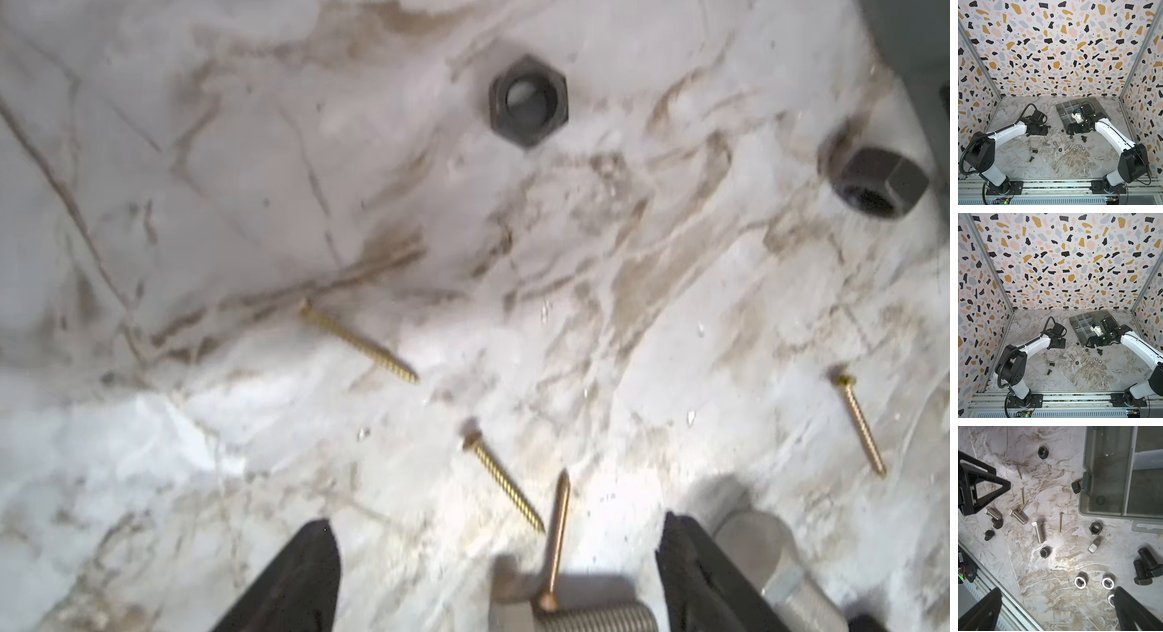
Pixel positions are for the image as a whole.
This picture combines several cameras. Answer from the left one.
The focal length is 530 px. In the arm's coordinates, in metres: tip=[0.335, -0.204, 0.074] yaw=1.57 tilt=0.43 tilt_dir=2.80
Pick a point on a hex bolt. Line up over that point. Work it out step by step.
Hex bolt: pixel (573, 631)
Where the gripper would land: (466, 419)
Error right in the image ≈ 0.030 m
Error up in the image ≈ -0.058 m
Image right, in the arm's axes = (cos(yaw), sin(yaw)) = (cos(1.57), sin(1.57)) = (0.001, 1.000)
Image up, in the arm's axes = (-sin(yaw), cos(yaw)) = (-1.000, 0.001)
Move = error right × image right + error up × image up = 0.030 × (0.001, 1.000) + (-0.058) × (-1.000, 0.001) = (0.058, 0.030) m
Goal = tip + move = (0.335, -0.204) + (0.058, 0.030) = (0.393, -0.174) m
Length of the move = √(0.058² + 0.030²) = 0.065 m
Lined up already (within 0.02 m)? 0.065 ≥ 0.02, so no
